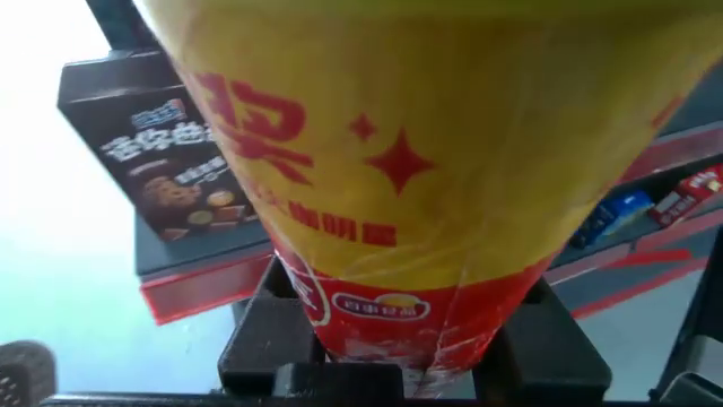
Input: How far into the scene is the point at [137, 159], counting from the camera?
Options: 7 cm | 19 cm | 13 cm | 9 cm
Output: 19 cm
Input: If I drew a straight line from the point at [137, 159] to the point at [693, 339], how long would it be?
Options: 56 cm | 27 cm | 13 cm
Output: 56 cm
Input: I'd like to know the distance between the point at [79, 93] and the point at [131, 156]. Measure in centimetres. A rough figure will do.
Output: 4 cm.
Input: Depth estimate for the point at [172, 254], please.
Options: 13 cm | 116 cm | 27 cm | 56 cm
Output: 27 cm
